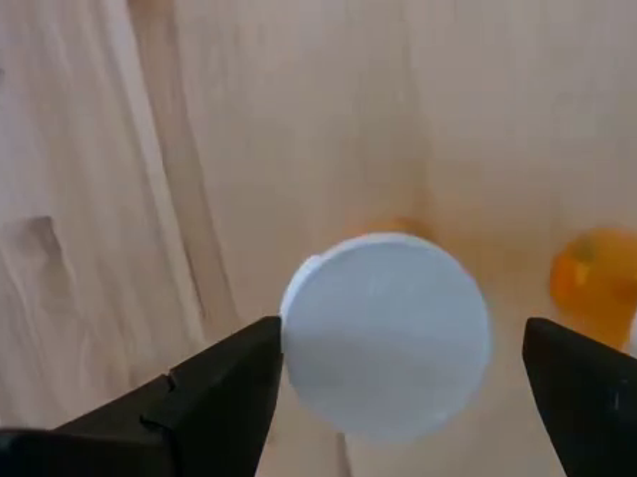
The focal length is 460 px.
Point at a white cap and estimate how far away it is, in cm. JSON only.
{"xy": [385, 311], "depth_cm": 9.7}
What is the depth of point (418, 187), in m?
0.162
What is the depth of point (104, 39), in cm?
15.1
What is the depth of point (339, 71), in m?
0.154
